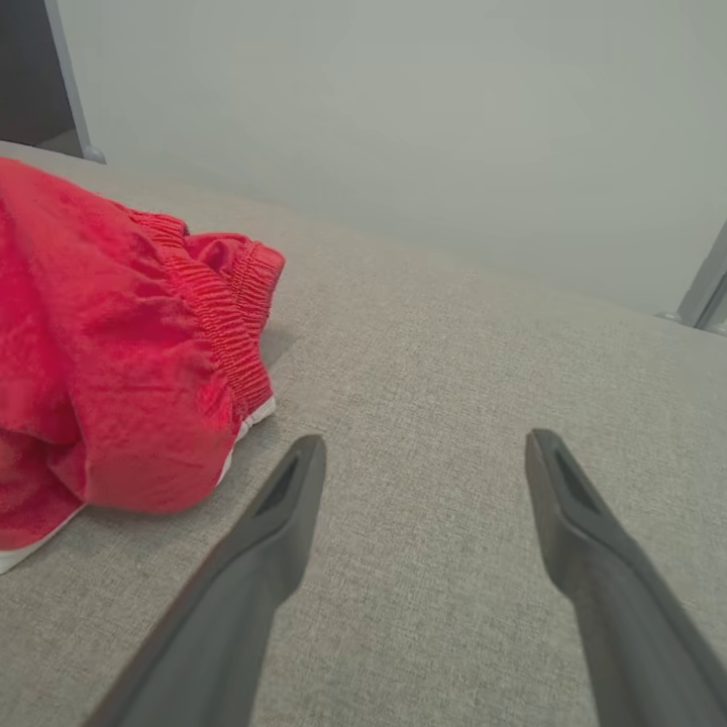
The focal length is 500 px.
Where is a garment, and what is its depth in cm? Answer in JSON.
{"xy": [5, 353], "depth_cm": 14.1}
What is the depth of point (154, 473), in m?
0.16
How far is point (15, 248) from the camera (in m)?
0.15
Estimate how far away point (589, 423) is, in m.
0.27
